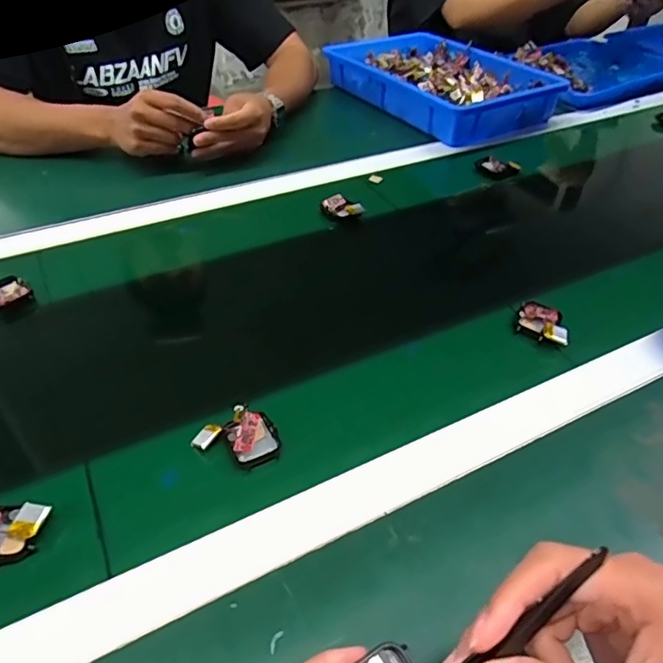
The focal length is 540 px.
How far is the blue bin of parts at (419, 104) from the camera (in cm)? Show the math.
Opposite edges: (322, 50), (548, 120)
Physical size ≈ 40.5 cm
Size in pixels = √((548 − 322)² + (120 − 50)²) = 237 px
Depth = focal length × physical size ÷ size in pixels = 540 × 40.5 ÷ 237 = 92.3 cm
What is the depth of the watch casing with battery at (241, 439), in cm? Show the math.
Opposite edges: (204, 426), (278, 455)
Physical size ≈ 6.0 cm
Size in pixels = √((278 − 204)² + (455 − 426)²) = 79 px
Depth = focal length × physical size ÷ size in pixels = 540 × 6.0 ÷ 79 = 41.0 cm
